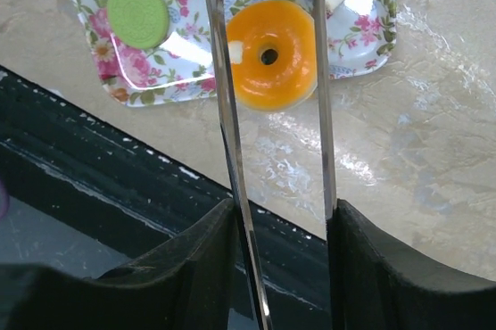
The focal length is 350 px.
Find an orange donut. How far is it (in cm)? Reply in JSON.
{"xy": [271, 32], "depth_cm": 21.2}
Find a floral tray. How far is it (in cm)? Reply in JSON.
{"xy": [170, 72], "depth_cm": 26.3}
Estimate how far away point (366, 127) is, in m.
0.27
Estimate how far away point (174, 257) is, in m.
0.09
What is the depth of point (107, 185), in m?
0.30
